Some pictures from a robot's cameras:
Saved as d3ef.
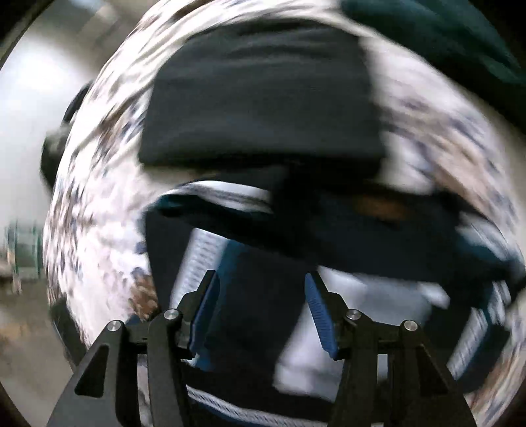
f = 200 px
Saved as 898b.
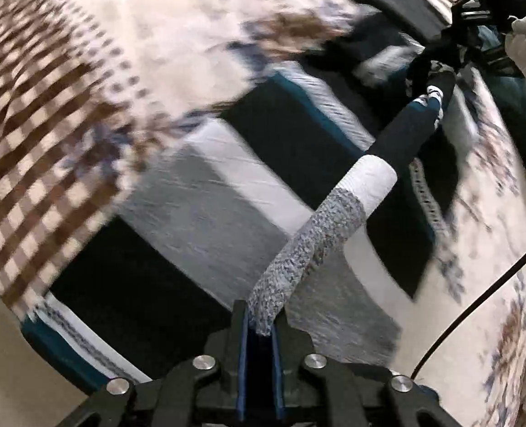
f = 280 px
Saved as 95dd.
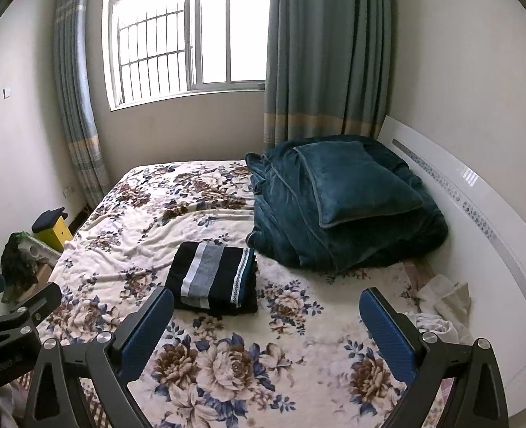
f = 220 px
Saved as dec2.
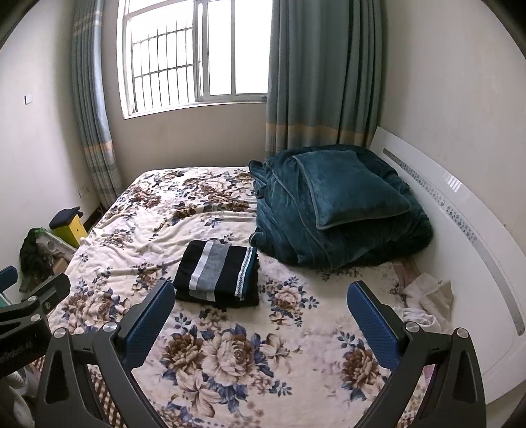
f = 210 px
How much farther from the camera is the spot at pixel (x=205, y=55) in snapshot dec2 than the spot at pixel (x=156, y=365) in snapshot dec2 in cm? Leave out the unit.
84.0
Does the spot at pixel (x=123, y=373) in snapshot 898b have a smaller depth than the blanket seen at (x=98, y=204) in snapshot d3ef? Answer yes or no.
Yes
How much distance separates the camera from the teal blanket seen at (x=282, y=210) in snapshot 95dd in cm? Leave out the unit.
88.0
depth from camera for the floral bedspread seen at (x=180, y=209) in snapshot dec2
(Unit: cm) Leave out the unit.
107.5
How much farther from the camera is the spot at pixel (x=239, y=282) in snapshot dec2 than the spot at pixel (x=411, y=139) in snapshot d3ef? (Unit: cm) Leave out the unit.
47.4
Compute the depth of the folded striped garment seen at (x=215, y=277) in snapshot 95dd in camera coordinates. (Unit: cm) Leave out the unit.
67.5
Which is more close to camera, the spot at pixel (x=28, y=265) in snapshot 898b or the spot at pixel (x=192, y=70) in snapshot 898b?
spot at pixel (x=28, y=265) in snapshot 898b
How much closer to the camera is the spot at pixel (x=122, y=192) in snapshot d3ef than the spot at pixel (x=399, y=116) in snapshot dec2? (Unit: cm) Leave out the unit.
75.0
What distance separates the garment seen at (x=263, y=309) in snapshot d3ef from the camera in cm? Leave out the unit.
17.3
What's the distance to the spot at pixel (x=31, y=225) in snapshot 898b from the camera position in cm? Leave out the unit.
17.1
